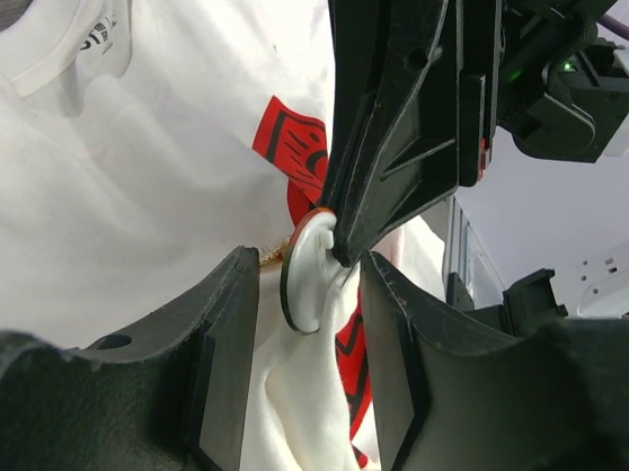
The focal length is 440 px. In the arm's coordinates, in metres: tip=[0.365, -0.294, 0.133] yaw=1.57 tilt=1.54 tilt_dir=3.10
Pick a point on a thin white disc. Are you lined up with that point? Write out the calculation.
Thin white disc: pixel (309, 286)
Where the gripper would land if lowered straight down: (308, 258)
Offset right in the picture ≈ 0.001 m
Offset up in the picture ≈ -0.009 m
Picture right, in the arm's axes = (cos(yaw), sin(yaw)) = (cos(1.57), sin(1.57)) = (0.001, 1.000)
Picture up, in the arm's axes = (-sin(yaw), cos(yaw)) = (-1.000, 0.001)
Move = offset right * picture right + offset up * picture up = 0.001 * (0.001, 1.000) + (-0.009) * (-1.000, 0.001) = (0.009, 0.001) m
New position = tip + move = (0.365, -0.294) + (0.009, 0.001) = (0.374, -0.293) m
Length of the move = sqrt(0.009^2 + 0.001^2) = 0.009 m
Lined up (within 0.02 m)? 0.009 < 0.02, so yes
